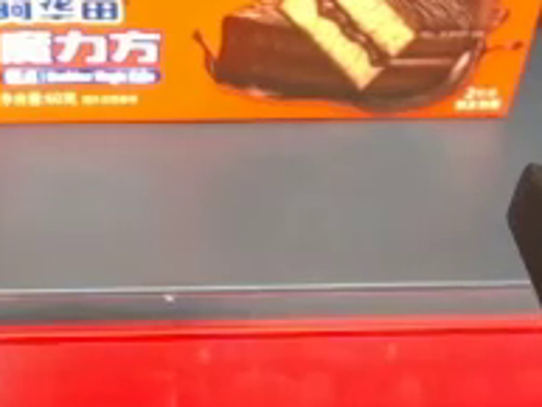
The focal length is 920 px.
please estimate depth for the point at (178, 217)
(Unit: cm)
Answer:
It's 26.2 cm away.
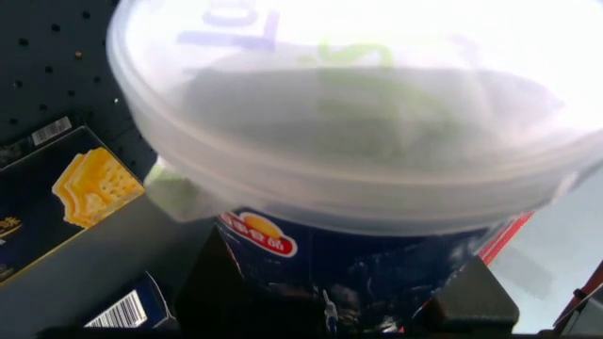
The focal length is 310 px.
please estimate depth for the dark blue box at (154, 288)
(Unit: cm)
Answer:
It's 16.7 cm away.
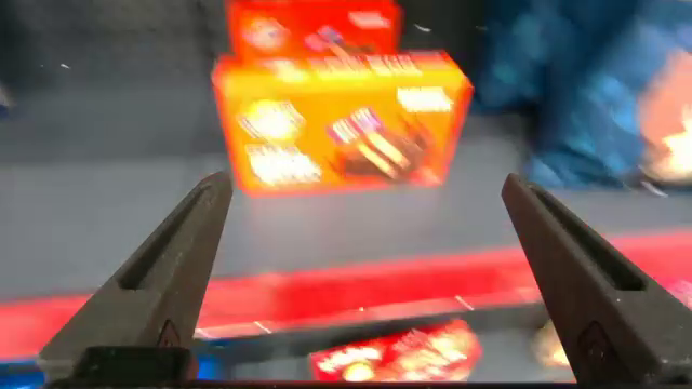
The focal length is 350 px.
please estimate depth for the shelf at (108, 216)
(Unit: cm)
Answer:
It's 28.6 cm away.
